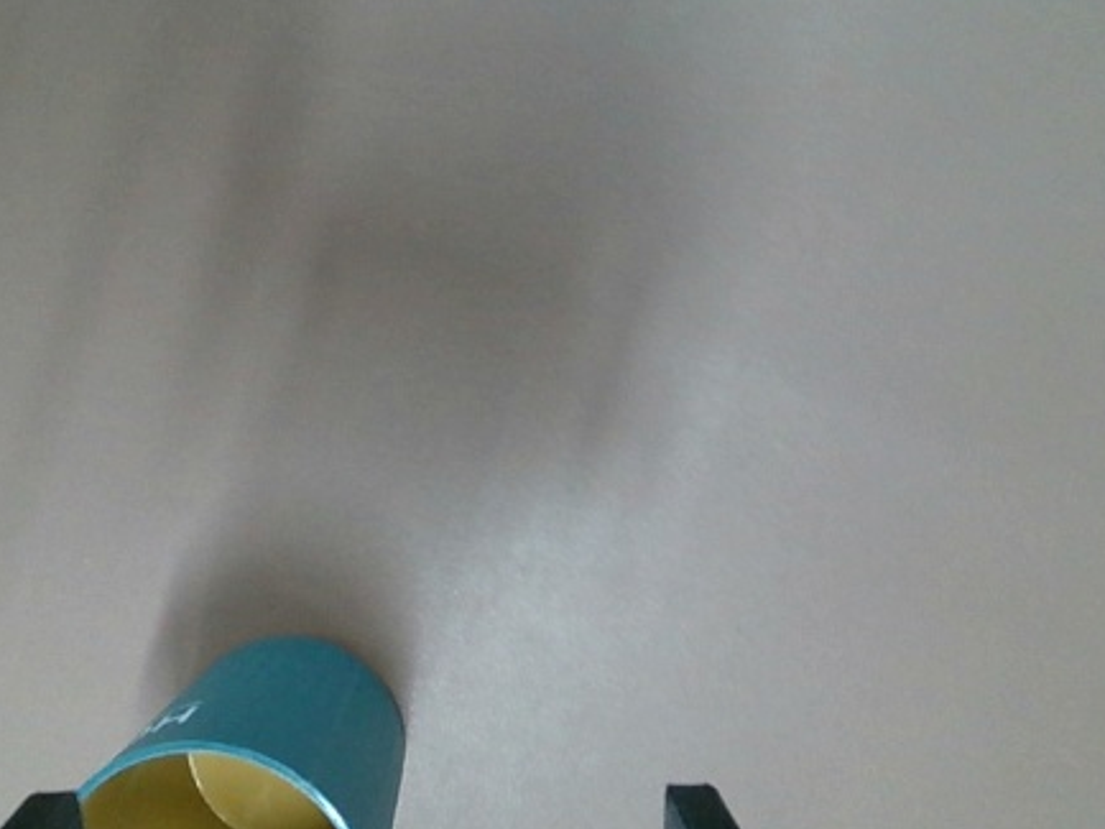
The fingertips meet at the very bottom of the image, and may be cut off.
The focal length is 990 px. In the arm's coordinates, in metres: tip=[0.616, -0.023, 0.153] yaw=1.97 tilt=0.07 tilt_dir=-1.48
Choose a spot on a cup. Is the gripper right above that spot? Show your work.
Cup: at (238, 825)
Spot straight below the gripper: (434, 594)
Gap right in the image ≈ -0.062 m
Gap up in the image ≈ -0.072 m
Image right, in the arm's axes = (cos(yaw), sin(yaw)) = (cos(1.97), sin(1.97)) = (-0.389, 0.921)
Image up, in the arm's axes = (-sin(yaw), cos(yaw)) = (-0.921, -0.389)
Move = gap right × image right + gap up × image up = -0.062 × (-0.389, 0.921) + (-0.072) × (-0.921, -0.389) = (0.090, -0.029) m
New position = tip + move = (0.616, -0.023) + (0.090, -0.029) = (0.706, -0.052) m
Distance to move = √(0.090² + (-0.029)²) = 0.095 m
Lined up (within 0.02 m)? 0.095 ≥ 0.02, so no
